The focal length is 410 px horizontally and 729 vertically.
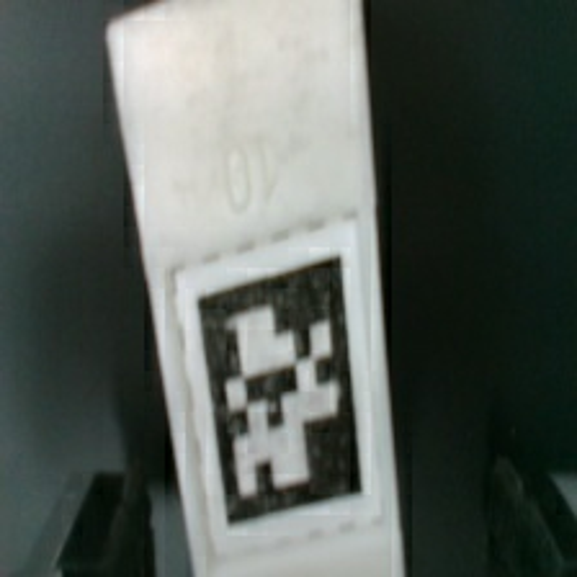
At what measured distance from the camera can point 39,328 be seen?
8.8 centimetres

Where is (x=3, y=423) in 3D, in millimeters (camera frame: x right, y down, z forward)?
(-65, 18, 92)

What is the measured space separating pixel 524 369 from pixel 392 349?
0.03m

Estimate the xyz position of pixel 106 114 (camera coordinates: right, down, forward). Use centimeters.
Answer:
(-3.7, -1.9, 8.1)

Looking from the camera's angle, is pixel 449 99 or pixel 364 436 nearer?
pixel 364 436

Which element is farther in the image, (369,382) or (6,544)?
(6,544)

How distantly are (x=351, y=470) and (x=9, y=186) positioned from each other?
3.00 inches

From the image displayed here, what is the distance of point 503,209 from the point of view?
0.263 ft

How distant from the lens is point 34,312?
3.45 inches

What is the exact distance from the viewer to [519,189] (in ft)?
0.26

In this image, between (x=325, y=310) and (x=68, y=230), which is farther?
(x=68, y=230)

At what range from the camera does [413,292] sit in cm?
8.3

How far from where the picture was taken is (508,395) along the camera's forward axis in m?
0.09

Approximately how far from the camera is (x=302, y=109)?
0.05 metres

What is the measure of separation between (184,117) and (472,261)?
0.06 m

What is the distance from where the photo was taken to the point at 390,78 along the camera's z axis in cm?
7.8

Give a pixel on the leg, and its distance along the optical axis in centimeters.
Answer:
(258, 284), 5.4 centimeters
